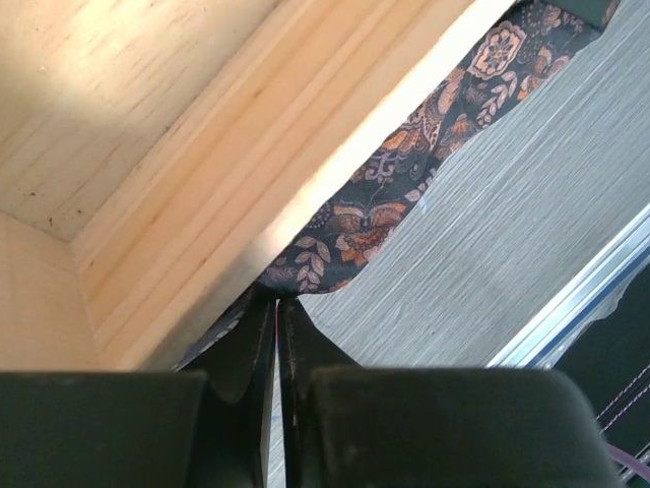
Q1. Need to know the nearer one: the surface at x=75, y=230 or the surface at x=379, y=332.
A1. The surface at x=75, y=230

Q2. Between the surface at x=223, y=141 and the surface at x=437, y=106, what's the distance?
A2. 2.5 in

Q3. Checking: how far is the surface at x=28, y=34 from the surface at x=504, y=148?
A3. 6.3 in

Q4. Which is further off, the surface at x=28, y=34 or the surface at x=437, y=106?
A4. The surface at x=437, y=106

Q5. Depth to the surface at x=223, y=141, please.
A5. 3.4 in

